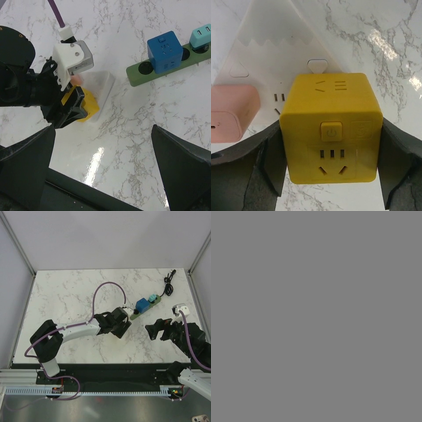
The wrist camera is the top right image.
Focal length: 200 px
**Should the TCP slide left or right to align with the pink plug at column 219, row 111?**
The pink plug at column 219, row 111? left.

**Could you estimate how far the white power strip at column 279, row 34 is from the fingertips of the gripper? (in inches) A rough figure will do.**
Approximately 3 in.

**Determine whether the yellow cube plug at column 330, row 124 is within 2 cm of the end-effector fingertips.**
no

